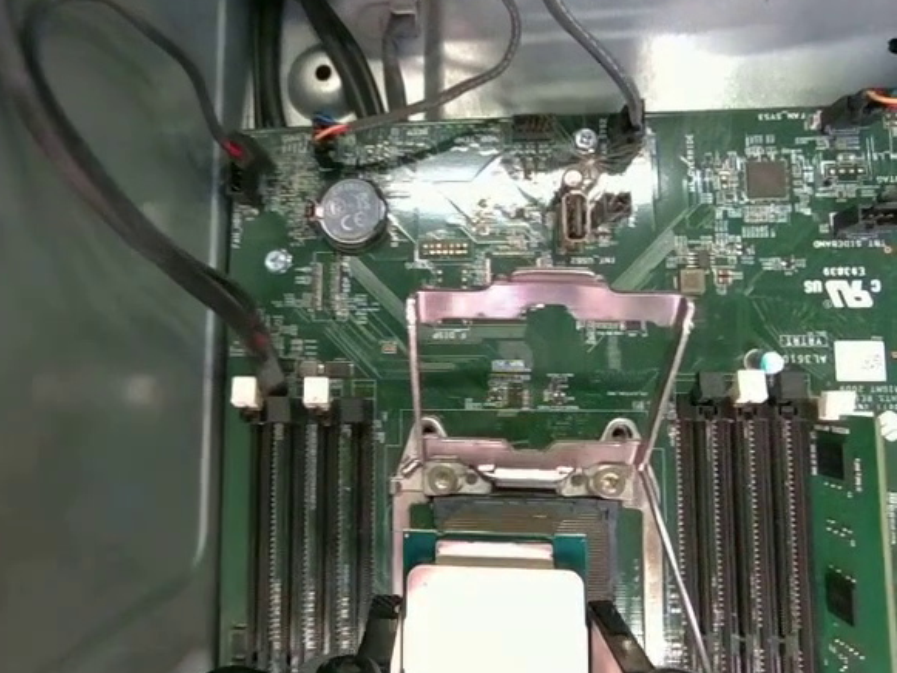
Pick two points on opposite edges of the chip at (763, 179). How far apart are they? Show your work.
Real size ≈ 1.2 cm
Edge pixels: (746, 179), (788, 179)
Size in pixels = 788 − 746 = 42 px
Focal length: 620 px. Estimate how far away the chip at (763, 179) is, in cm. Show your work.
Distance = focal length × real size ÷ size in pixels = 620 × 1.2 ÷ 42 = 17.7 cm
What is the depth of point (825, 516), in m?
0.157
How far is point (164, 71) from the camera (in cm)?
15.7
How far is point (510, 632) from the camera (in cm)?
14.4
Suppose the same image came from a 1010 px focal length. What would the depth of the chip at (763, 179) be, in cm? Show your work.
Distance = focal length × real size ÷ size in pixels = 1010 × 1.2 ÷ 42 = 28.9 cm
